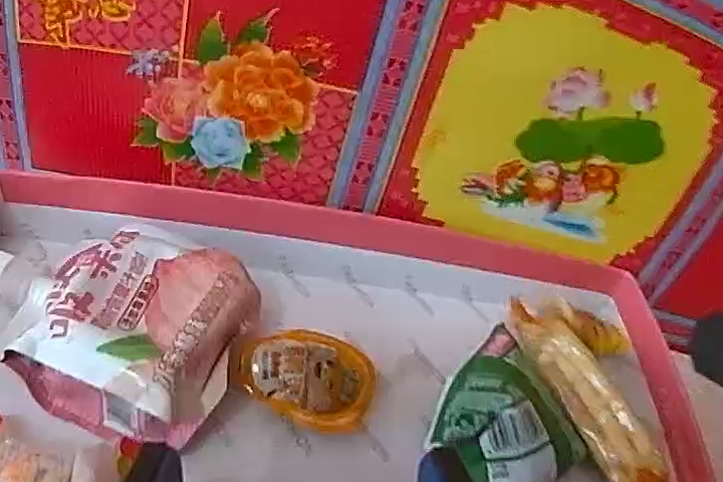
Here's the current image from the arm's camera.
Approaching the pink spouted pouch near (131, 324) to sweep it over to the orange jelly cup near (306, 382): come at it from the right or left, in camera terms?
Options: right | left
left
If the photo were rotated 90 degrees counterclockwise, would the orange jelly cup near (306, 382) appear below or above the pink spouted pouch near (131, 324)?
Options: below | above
above
